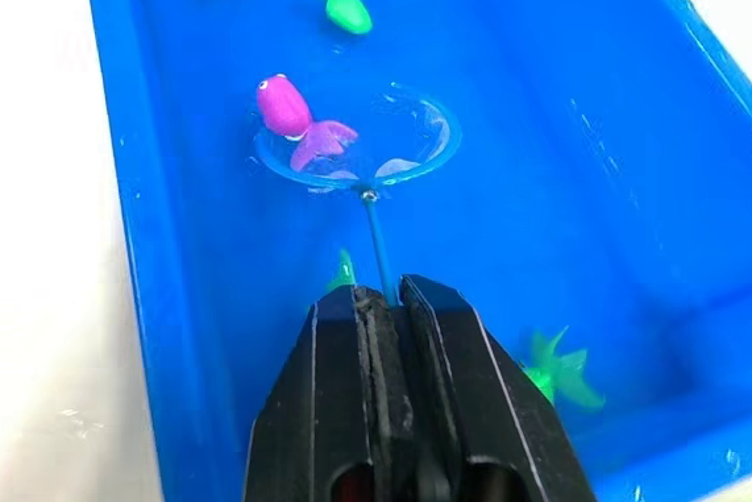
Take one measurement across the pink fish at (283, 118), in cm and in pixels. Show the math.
True size ~ 3.3 cm
Endpoints: (257, 97), (330, 154)
Size in pixels = sqrt((330 - 257)**2 + (154 - 97)**2) = 93 px
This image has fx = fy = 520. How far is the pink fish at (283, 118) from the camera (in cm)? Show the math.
Depth = focal length * true size / size in pixels = 520 * 3.3 / 93 = 18.5 cm
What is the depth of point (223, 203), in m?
0.18
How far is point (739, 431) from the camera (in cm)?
11.8
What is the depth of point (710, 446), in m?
0.11
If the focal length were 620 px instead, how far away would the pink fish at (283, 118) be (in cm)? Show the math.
Depth = focal length * true size / size in pixels = 620 * 3.3 / 93 = 22.0 cm
